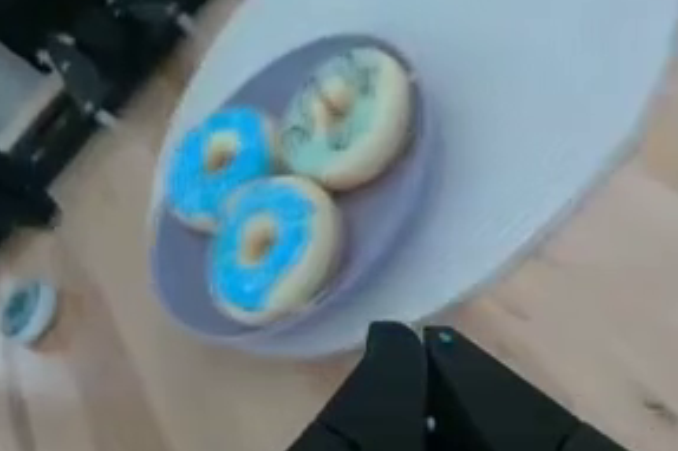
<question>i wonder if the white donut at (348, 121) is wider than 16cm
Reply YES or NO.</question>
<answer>NO</answer>
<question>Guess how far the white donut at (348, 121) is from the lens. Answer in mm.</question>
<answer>405mm</answer>
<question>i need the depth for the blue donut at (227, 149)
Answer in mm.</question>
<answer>463mm</answer>
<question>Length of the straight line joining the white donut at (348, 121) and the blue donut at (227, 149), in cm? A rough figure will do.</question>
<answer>9cm</answer>
